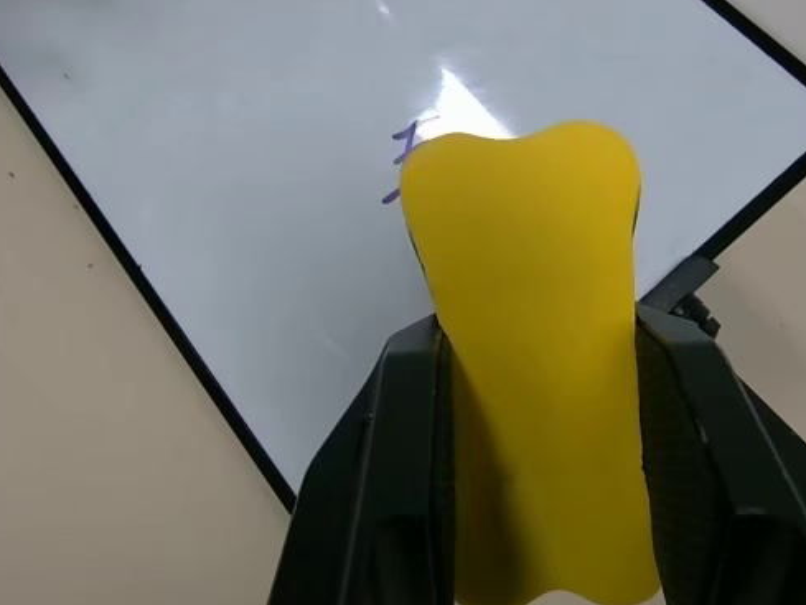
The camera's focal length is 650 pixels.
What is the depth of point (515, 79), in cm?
20.7
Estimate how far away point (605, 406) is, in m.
0.089
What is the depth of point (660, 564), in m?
0.081
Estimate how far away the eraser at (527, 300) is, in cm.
9.0
